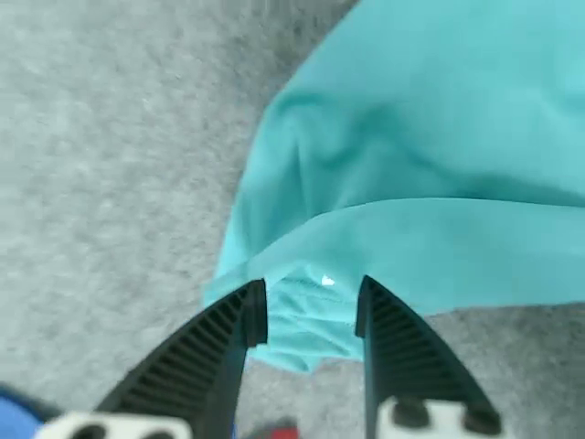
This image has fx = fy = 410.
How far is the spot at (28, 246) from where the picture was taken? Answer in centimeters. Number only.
26.7
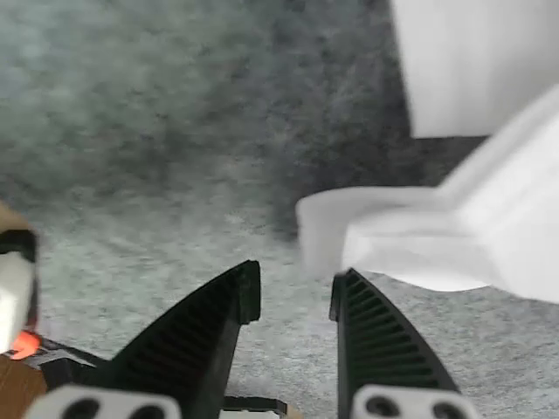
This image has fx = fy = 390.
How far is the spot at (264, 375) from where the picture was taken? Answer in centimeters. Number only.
21.2
